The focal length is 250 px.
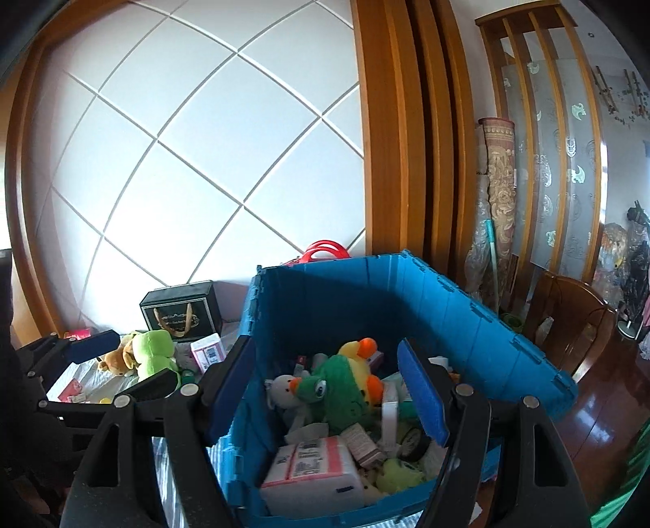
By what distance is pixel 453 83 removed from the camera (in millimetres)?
688

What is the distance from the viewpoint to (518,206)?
3.351 feet

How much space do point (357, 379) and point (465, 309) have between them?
247 mm

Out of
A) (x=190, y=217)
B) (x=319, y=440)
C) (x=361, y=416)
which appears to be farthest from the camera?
(x=190, y=217)

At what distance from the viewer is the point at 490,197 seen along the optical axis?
0.955m

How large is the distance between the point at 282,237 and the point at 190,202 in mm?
363

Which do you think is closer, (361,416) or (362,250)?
(361,416)

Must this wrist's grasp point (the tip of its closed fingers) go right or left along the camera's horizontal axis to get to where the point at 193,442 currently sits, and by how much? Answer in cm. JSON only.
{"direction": "left", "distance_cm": 3.8}

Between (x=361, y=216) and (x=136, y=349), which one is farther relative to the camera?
(x=361, y=216)

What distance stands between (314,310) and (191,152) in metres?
0.672

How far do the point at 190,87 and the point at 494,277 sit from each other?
1.517 metres

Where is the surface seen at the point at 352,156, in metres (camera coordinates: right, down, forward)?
(0.102, -0.442, 0.853)

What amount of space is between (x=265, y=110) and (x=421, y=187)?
2.018ft

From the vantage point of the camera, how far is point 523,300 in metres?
1.170

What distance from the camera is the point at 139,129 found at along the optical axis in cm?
59.3

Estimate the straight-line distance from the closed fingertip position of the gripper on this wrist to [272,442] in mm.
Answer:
230

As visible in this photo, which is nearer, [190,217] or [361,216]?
[190,217]

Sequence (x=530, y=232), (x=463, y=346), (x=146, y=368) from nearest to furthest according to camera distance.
(x=463, y=346)
(x=146, y=368)
(x=530, y=232)

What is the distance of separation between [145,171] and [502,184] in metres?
1.484

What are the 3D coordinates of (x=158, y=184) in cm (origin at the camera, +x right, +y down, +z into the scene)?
(-58.6, -32.0, 69.6)

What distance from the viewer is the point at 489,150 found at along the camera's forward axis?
871 millimetres

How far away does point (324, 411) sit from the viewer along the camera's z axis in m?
0.299

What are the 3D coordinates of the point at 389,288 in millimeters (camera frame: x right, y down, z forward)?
(184, 39, 694)

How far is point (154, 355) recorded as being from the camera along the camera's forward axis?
1.838ft

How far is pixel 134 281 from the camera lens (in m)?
0.782

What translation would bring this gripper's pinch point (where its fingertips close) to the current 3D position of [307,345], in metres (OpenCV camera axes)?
(-0.051, 0.166, 0.575)

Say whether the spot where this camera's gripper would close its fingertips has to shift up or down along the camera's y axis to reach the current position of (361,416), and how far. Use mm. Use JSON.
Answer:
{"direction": "down", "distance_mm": 153}
